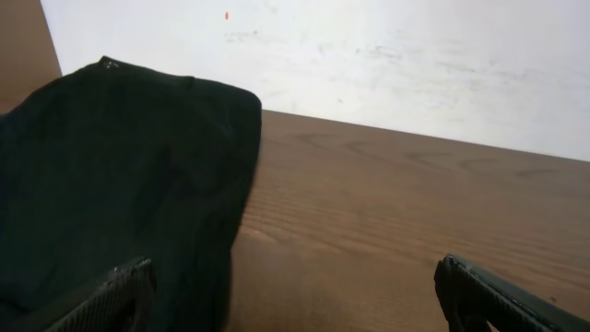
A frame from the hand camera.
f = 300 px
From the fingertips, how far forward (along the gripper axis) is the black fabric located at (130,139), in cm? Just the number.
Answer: 22
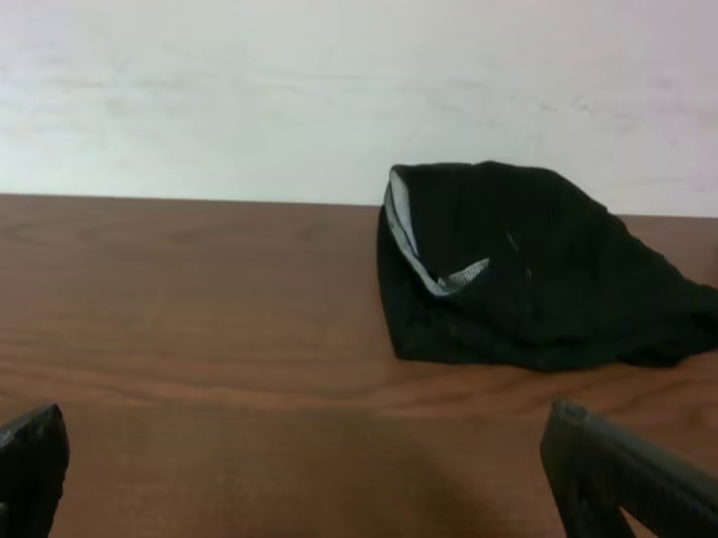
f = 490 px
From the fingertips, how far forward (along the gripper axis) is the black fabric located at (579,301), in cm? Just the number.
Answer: 28
